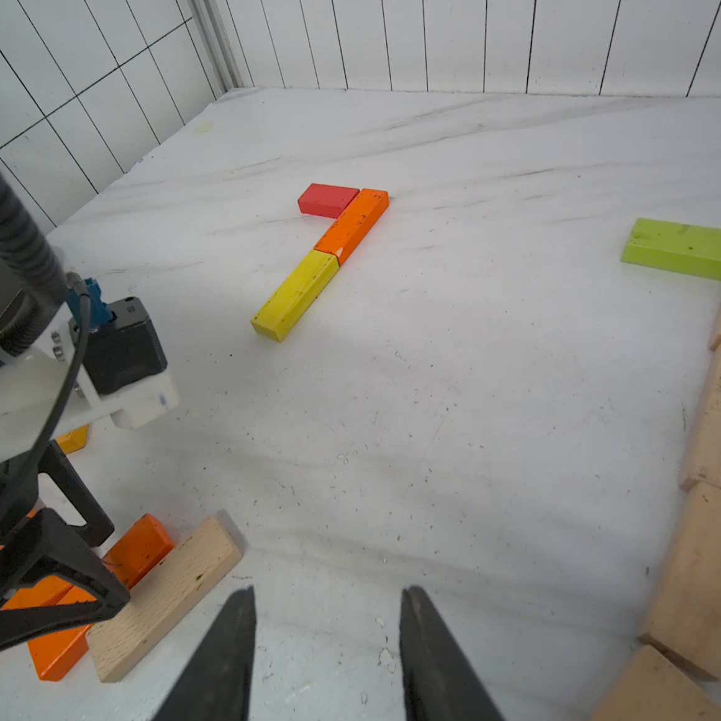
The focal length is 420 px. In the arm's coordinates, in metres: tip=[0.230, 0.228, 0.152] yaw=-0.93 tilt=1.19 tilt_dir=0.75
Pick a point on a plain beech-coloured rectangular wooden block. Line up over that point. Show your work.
Plain beech-coloured rectangular wooden block: pixel (689, 625)
Going straight down, the gripper lands at: (401, 687)
Offset right in the image ~ 0.121 m
Offset up in the image ~ 0.016 m
Image right, in the arm's axes = (cos(yaw), sin(yaw)) = (cos(-0.93), sin(-0.93)) = (0.598, -0.802)
Image up, in the arm's axes = (-sin(yaw), cos(yaw)) = (0.802, 0.598)
Move = offset right * image right + offset up * image up = 0.121 * (0.598, -0.802) + 0.016 * (0.802, 0.598) = (0.085, -0.087) m
Target = tip + move = (0.230, 0.228) + (0.085, -0.087) = (0.315, 0.141) m
Length of the move = sqrt(0.085**2 + (-0.087)**2) = 0.122 m
Lined up to begin with (within 0.02 m)? 0.122 >= 0.02, so no
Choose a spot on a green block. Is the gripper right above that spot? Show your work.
Green block: pixel (689, 249)
Going straight down, the gripper lands at: (401, 687)
Offset right in the image ~ 0.213 m
Offset up in the image ~ 0.214 m
Image right, in the arm's axes = (cos(yaw), sin(yaw)) = (cos(-0.93), sin(-0.93)) = (0.598, -0.802)
Image up, in the arm's axes = (-sin(yaw), cos(yaw)) = (0.802, 0.598)
Move = offset right * image right + offset up * image up = 0.213 * (0.598, -0.802) + 0.214 * (0.802, 0.598) = (0.299, -0.043) m
Target = tip + move = (0.230, 0.228) + (0.299, -0.043) = (0.529, 0.185) m
Length of the move = sqrt(0.299**2 + (-0.043)**2) = 0.302 m
Lined up (within 0.02 m)? 0.302 >= 0.02, so no
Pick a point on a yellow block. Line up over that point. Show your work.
Yellow block: pixel (279, 314)
Going straight down, the gripper lands at: (401, 687)
Offset right in the image ~ -0.072 m
Offset up in the image ~ 0.230 m
Image right, in the arm's axes = (cos(yaw), sin(yaw)) = (cos(-0.93), sin(-0.93)) = (0.598, -0.802)
Image up, in the arm's axes = (-sin(yaw), cos(yaw)) = (0.802, 0.598)
Move = offset right * image right + offset up * image up = -0.072 * (0.598, -0.802) + 0.230 * (0.802, 0.598) = (0.141, 0.195) m
Target = tip + move = (0.230, 0.228) + (0.141, 0.195) = (0.371, 0.423) m
Length of the move = sqrt(0.141**2 + 0.195**2) = 0.241 m
Lined up to begin with (within 0.02 m)? 0.241 >= 0.02, so no
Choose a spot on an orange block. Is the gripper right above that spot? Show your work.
Orange block: pixel (345, 234)
Going straight down, the gripper lands at: (401, 687)
Offset right in the image ~ -0.015 m
Offset up in the image ~ 0.312 m
Image right, in the arm's axes = (cos(yaw), sin(yaw)) = (cos(-0.93), sin(-0.93)) = (0.598, -0.802)
Image up, in the arm's axes = (-sin(yaw), cos(yaw)) = (0.802, 0.598)
Move = offset right * image right + offset up * image up = -0.015 * (0.598, -0.802) + 0.312 * (0.802, 0.598) = (0.241, 0.199) m
Target = tip + move = (0.230, 0.228) + (0.241, 0.199) = (0.471, 0.427) m
Length of the move = sqrt(0.241**2 + 0.199**2) = 0.313 m
Lined up (within 0.02 m)? 0.313 >= 0.02, so no
